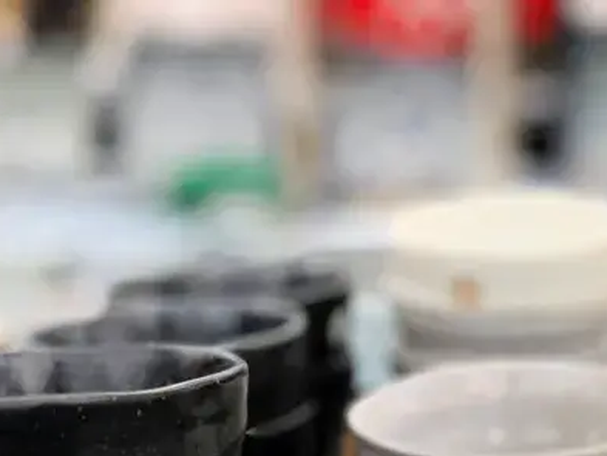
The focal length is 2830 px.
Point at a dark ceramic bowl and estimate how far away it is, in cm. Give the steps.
Pixel: (210, 330)
Endpoints: (37, 333), (306, 357)
Span in pixels = √((306 − 37)² + (357 − 333)²) = 270 px
Real span ≈ 7.9 cm
Distance = focal length × real span / span in pixels = 2830 × 7.9 / 270 = 82.8 cm
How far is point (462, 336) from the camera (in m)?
0.954
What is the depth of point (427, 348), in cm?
96.6
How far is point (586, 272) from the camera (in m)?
0.957
